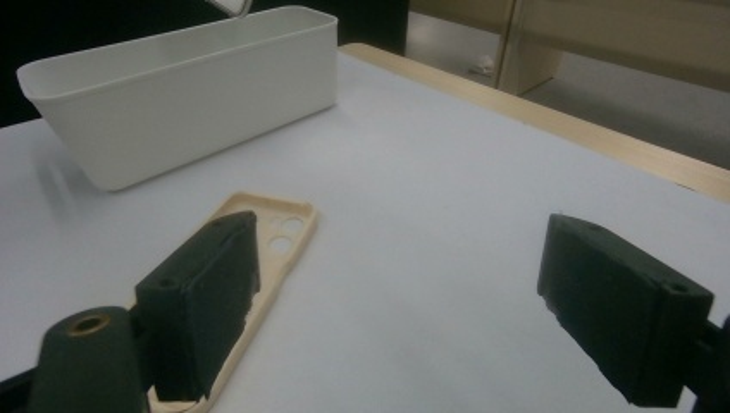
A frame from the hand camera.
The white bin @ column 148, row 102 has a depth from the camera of 30.4 cm.
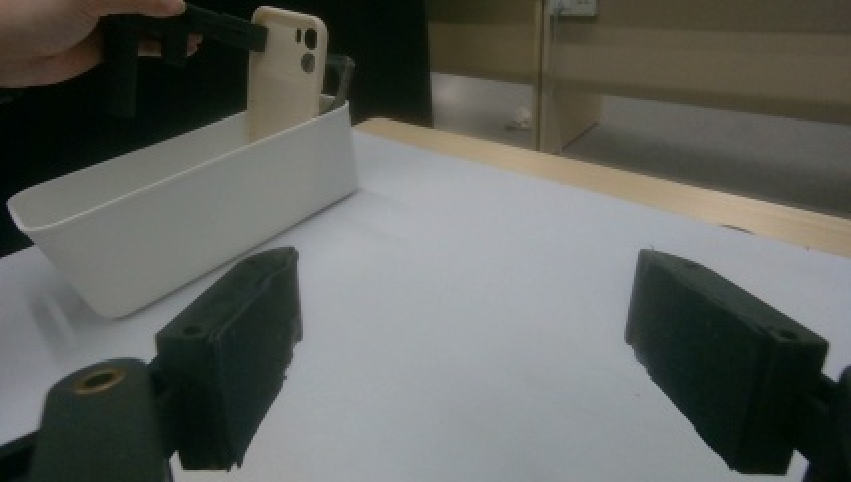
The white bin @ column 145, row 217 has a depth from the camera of 32.3 cm.
